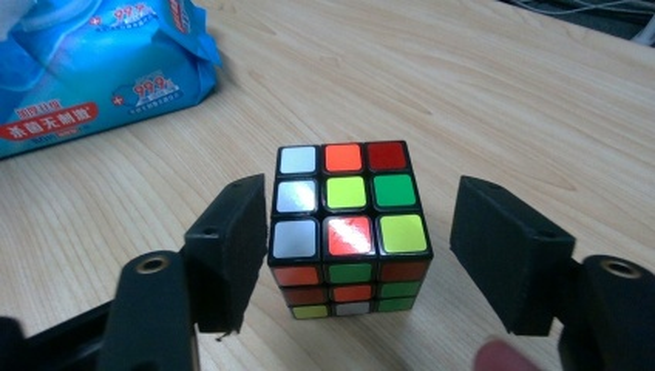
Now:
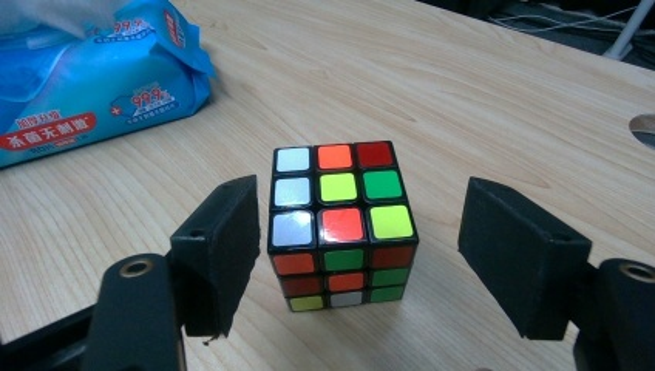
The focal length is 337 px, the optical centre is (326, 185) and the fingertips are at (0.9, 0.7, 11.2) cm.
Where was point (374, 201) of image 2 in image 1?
[385, 209]
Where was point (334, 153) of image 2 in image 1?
[342, 154]
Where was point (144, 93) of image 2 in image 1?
[147, 82]
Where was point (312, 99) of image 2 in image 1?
[322, 89]
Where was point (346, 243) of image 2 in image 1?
[353, 256]
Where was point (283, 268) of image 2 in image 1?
[284, 279]
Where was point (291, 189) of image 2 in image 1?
[295, 193]
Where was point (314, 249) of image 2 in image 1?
[318, 262]
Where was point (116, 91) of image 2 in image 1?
[118, 81]
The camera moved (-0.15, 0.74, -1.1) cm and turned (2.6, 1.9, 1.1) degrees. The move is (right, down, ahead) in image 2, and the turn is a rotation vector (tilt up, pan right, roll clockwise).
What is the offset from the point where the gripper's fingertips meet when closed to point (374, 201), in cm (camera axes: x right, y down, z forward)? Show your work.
In image 1: (385, 209)
Lens distortion: small
Without the rotation = (385, 209) rotated by (-2.6, -1.9, -1.1) degrees = (374, 223)
Shift in y = 223 - 201 = 22 px
Pixels from centre = 223 - 185 = 38 px
Depth = (focal length * move down - pixels from centre * move ahead) / shift = (337 * 0.74 - 38 * (-1.1)) / 22 = (249.38 - (-41.8)) / 22 = 291.18 / 22 = 13.2 cm
Right of the camera = (x - centre x) * depth / focal length = (374 - 326) * 13.2 / 337 = 1.9 cm
Down from the camera = (y - centre y) * depth / focal length = (201 - 185) * 13.2 / 337 = 0.6 cm
Offset = (right, down, depth) - fingertips = (1.9, 0.6, 13.2) - (0.9, 0.7, 11.2) = (1.0, -0.1, 2.0) cm
If I closed now, would that point be between the fingertips? no
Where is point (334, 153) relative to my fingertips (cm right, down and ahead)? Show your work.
In image 1: (342, 154)
Lens distortion: small
Without the rotation = (342, 154) rotated by (-2.6, -1.9, -1.1) degrees = (330, 169)
Shift in y = 169 - 153 = 16 px
Pixels from centre = 169 - 185 = -16 px
Depth = (focal length * move down - pixels from centre * move ahead) / shift = (337 * 0.74 - (-16) * (-1.1)) / 16 = (249.38 - 17.6) / 16 = 231.78 / 16 = 14.5 cm
Right of the camera = (x - centre x) * depth / focal length = (334 - 326) * 14.5 / 337 = 0.3 cm
Down from the camera = (y - centre y) * depth / focal length = (153 - 185) * 14.5 / 337 = -1.4 cm
Offset = (right, down, depth) - fingertips = (0.3, -1.4, 14.5) - (0.9, 0.7, 11.2) = (-0.6, -2.1, 3.3) cm
If I closed now, would that point be between the fingertips? no
